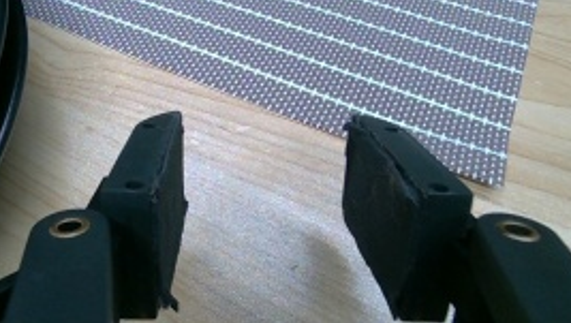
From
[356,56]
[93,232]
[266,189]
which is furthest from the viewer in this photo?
[356,56]

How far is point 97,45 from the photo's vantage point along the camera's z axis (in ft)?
0.493

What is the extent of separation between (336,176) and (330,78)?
36mm

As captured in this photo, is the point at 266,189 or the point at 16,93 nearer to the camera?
the point at 16,93

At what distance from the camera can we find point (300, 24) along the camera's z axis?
163 mm

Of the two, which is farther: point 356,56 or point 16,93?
point 356,56

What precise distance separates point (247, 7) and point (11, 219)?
4.15 inches

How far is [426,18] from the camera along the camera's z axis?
0.559ft

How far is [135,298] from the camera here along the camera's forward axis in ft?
0.244

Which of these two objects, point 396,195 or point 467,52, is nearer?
point 396,195

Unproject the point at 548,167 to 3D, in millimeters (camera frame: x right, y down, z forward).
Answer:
(73, 1, 139)

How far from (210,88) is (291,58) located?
2.9 centimetres

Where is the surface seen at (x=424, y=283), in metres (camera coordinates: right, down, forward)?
(0.021, 0.019, 0.077)

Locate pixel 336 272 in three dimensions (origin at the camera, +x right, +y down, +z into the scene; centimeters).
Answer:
(1.2, 2.7, 11.7)

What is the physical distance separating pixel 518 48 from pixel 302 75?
0.075 metres

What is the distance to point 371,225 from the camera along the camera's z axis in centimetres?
8.9

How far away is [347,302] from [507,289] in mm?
57

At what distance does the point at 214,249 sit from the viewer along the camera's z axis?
0.116 meters

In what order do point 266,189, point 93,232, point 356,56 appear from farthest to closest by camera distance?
point 356,56
point 266,189
point 93,232

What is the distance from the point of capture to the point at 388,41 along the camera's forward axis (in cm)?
16.2

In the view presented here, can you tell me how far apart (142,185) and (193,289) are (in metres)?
0.047

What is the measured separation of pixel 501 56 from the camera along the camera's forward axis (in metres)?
0.162

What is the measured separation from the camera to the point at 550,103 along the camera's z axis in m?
0.153
